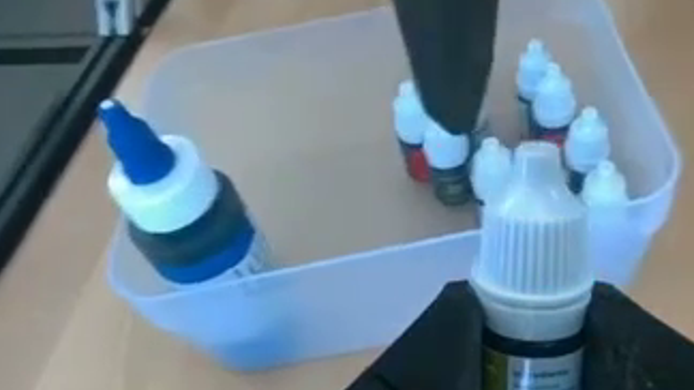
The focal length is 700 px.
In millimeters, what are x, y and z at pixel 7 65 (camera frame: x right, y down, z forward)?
(-840, -326, 1920)

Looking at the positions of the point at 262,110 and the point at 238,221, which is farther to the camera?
the point at 262,110

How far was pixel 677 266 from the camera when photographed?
25.2 centimetres

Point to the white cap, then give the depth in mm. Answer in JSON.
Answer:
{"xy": [532, 230], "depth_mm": 88}

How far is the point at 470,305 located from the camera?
0.307ft

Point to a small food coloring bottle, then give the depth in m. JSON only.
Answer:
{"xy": [532, 384], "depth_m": 0.092}

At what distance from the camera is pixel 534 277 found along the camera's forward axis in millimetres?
88

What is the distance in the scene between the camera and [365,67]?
31.9 cm

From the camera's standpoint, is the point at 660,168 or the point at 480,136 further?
the point at 480,136

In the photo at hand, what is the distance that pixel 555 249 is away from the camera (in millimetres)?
88

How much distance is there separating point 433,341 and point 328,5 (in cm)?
36.6

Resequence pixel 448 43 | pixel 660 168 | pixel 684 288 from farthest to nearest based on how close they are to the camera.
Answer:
pixel 684 288 > pixel 660 168 > pixel 448 43

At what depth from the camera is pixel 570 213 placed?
3.49 inches

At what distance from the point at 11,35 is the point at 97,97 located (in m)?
1.80

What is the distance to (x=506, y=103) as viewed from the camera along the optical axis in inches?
12.60

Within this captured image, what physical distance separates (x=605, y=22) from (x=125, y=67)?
292 millimetres

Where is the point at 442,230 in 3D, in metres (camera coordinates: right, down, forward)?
(0.041, 0.015, 0.293)

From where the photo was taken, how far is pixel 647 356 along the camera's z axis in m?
0.07

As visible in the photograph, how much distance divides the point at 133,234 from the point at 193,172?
2.9 cm
